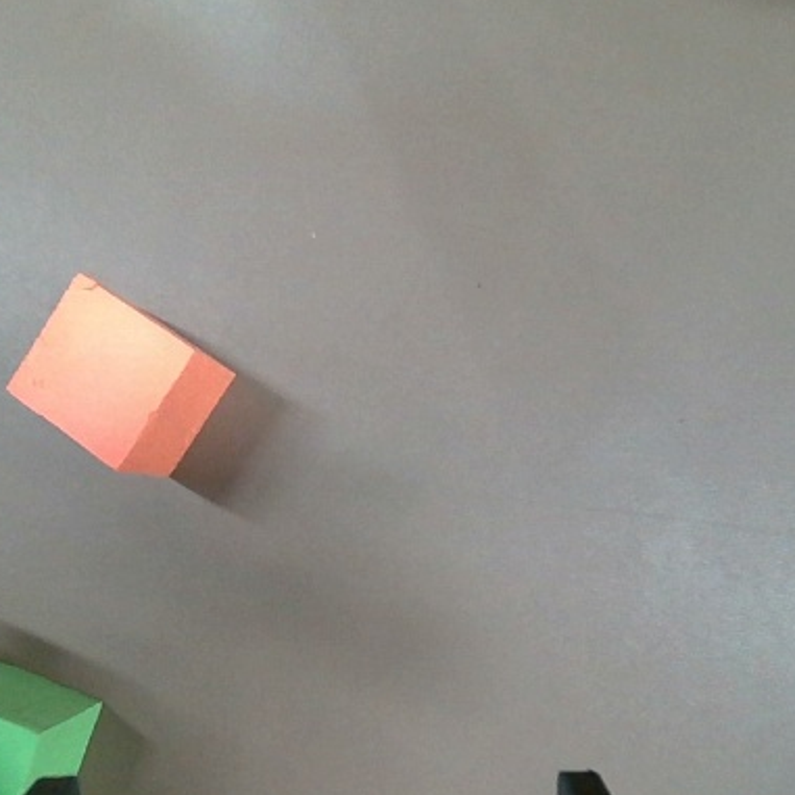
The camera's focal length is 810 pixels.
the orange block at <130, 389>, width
8.1cm
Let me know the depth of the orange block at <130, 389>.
32.6cm
